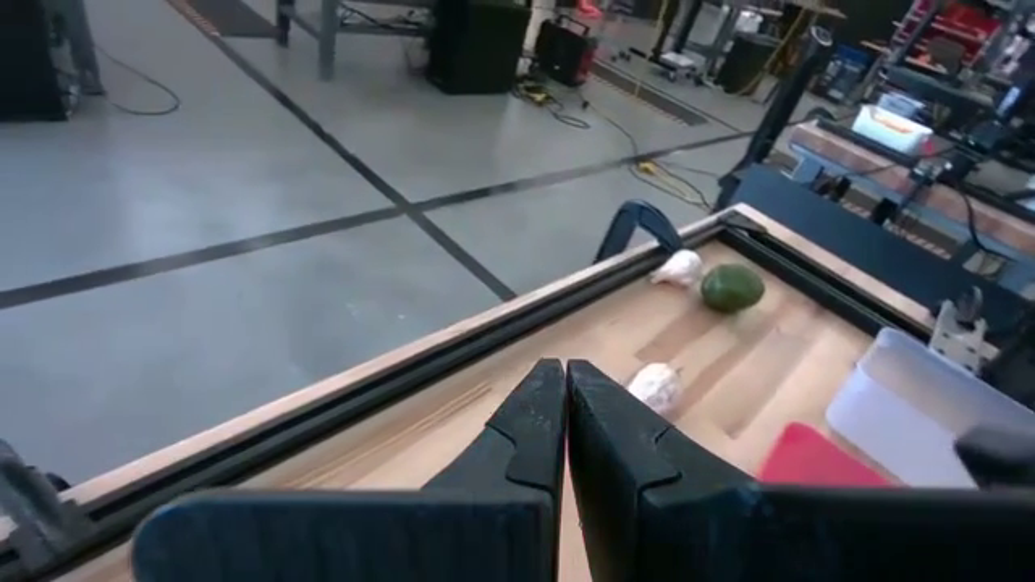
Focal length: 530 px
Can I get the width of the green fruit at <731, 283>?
2.7 in
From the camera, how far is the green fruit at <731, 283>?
22.7 in
